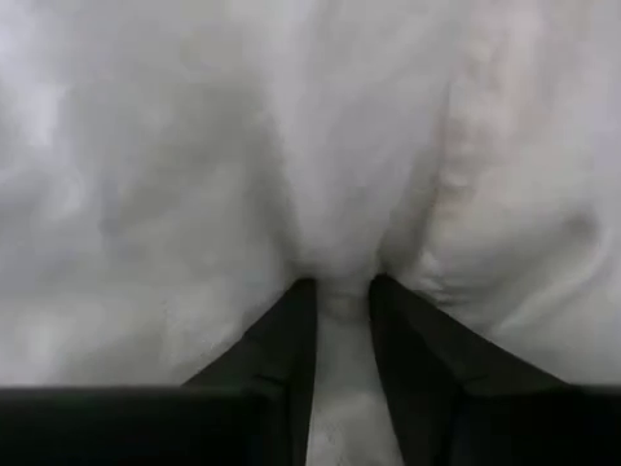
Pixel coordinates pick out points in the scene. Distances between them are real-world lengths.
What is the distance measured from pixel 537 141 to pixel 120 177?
0.100 m

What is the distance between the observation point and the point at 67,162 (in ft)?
0.323

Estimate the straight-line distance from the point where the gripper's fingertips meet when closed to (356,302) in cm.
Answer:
0.4

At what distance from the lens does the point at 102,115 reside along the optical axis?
97mm

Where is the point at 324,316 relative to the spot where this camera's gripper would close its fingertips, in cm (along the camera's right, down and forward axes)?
(-0.5, 0.3, 0.1)

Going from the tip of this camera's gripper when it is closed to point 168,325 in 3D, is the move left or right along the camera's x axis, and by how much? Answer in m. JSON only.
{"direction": "left", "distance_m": 0.046}

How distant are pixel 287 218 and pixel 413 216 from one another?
3.2cm

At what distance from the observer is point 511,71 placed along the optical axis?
0.321ft

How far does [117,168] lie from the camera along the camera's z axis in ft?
0.327

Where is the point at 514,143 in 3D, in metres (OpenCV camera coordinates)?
(0.048, -0.021, 0.099)

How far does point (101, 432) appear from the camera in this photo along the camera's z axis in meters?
0.034

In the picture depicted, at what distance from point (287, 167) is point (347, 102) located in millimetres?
21

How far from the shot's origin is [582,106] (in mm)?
98

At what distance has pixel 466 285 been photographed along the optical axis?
10.6 centimetres

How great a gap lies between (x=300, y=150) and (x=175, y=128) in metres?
0.031

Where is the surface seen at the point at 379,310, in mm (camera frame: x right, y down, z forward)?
(16, 18, 97)

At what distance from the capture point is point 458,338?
7.3cm

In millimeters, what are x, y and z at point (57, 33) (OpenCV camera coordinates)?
(-58, -46, 94)

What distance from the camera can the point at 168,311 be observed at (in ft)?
0.354

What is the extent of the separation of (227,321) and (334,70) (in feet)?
0.223

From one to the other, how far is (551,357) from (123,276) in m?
0.111
